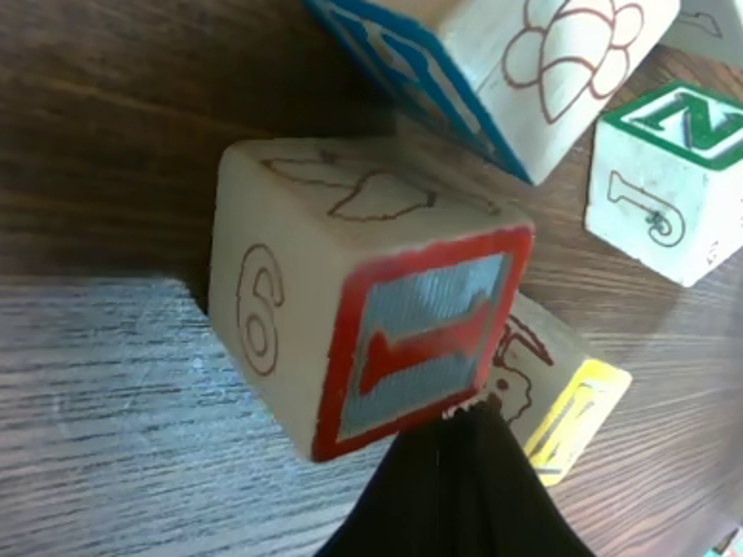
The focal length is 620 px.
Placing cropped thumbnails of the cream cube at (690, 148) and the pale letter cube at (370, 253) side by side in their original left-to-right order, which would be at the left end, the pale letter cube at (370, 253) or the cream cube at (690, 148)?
the pale letter cube
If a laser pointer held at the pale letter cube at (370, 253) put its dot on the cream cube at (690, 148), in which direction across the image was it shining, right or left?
right
